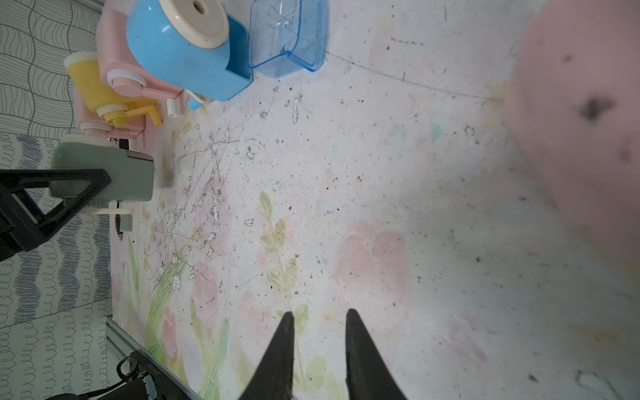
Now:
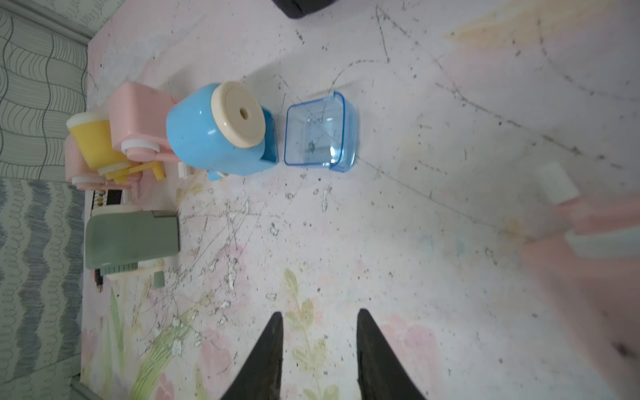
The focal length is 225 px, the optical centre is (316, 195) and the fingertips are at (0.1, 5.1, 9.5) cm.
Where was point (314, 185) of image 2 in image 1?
[285, 96]
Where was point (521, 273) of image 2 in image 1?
[509, 148]
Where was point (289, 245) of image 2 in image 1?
[263, 166]
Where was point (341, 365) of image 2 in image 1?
[311, 283]
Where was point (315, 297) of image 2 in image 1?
[287, 217]
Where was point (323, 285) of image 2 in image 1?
[294, 203]
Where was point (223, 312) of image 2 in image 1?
[210, 244]
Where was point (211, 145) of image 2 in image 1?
[168, 46]
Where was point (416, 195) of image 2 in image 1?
[388, 80]
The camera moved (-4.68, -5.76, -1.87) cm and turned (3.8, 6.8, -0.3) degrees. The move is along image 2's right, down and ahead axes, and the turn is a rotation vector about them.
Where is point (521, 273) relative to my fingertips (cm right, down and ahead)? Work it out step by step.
In image 1: (509, 148)
Lens distortion: small
Corrected for the turn = (509, 148) rotated by (-3.8, -6.8, 0.3) degrees = (465, 168)
Disparity in y = 168 − 273 = -105 px
Pixels from centre = 168 − 195 = -27 px
Depth = (focal length × move down − pixels from centre × move ahead) / disparity = (225 × (-5.76) − (-27) × (-1.87)) / (-105) = (-1296 − 50.49) / (-105) = -1346.49 / (-105) = 12.8 cm
Right of the camera ≈ 11.7 cm
Down from the camera ≈ 4.2 cm
From the fingertips = (right, down, depth) − fingertips = (11.7, 4.2, 12.8) − (0.1, 5.1, 9.5) = (11.6, -0.9, 3.3) cm
Would closing now pinch that exact spot? no
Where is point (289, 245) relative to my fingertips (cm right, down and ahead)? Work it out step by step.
In image 1: (263, 166)
Lens distortion: small, but non-square pixels can throw off triangulation
Depth ≈ 22.3 cm
Right of the camera ≈ -2.8 cm
Down from the camera ≈ 4.6 cm
From the fingertips = (right, down, depth) − fingertips = (-2.8, 4.6, 22.3) − (0.1, 5.1, 9.5) = (-2.9, -0.5, 12.8) cm
Would closing now pinch that exact spot? no
